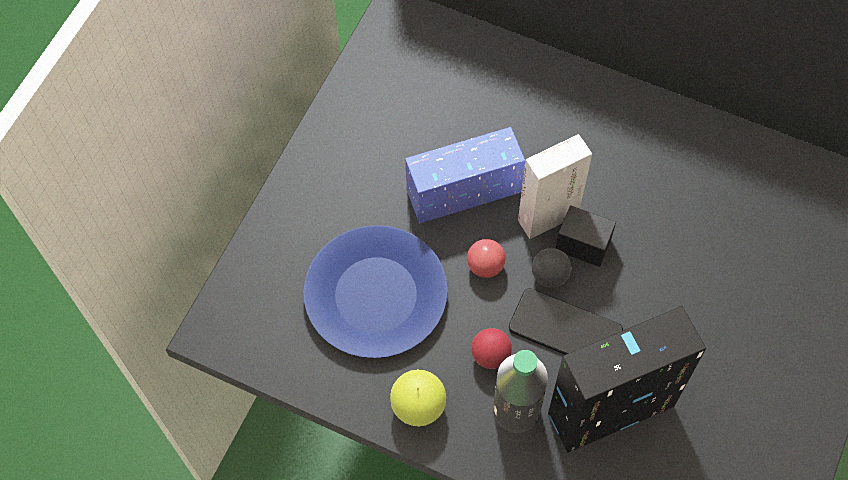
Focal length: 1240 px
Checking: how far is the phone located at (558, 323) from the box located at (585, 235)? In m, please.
0.13
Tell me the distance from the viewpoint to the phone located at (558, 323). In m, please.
1.78
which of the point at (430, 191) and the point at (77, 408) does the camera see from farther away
point at (77, 408)
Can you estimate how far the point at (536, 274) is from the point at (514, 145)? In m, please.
0.19
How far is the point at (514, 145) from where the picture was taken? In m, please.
1.80
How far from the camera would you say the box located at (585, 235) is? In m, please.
1.78
